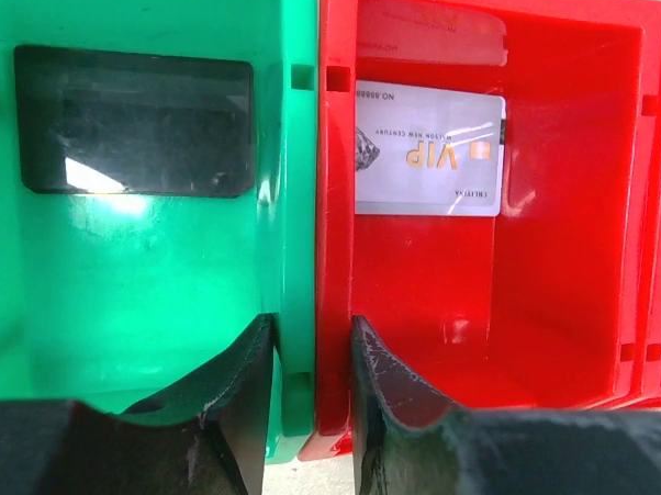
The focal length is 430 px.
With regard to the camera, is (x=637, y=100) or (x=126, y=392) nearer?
(x=637, y=100)

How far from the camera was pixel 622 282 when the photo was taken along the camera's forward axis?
6.12 inches

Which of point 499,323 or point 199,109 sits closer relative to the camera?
point 199,109

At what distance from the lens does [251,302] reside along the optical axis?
19.8 centimetres

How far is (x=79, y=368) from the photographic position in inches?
7.30

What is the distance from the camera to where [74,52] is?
170mm

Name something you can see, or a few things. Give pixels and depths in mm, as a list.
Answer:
- green bin (145, 271): 189 mm
- red bin (419, 304): 213 mm
- pale VIP card (428, 148): 197 mm
- dark card (134, 120): 176 mm

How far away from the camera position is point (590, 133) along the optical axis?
165 mm

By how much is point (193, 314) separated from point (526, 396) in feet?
0.511

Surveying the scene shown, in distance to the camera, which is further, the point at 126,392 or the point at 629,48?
the point at 126,392

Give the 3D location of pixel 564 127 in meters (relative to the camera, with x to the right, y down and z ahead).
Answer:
(0.098, -0.050, 0.176)

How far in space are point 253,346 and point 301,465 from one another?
0.436ft

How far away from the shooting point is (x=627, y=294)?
0.511 feet

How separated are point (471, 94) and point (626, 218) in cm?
8.6

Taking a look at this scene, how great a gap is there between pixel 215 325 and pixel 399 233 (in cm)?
9.6

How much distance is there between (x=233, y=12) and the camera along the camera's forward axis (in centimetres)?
15.5

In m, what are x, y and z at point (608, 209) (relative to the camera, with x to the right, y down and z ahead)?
(0.105, -0.015, 0.159)

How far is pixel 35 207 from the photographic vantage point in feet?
0.577
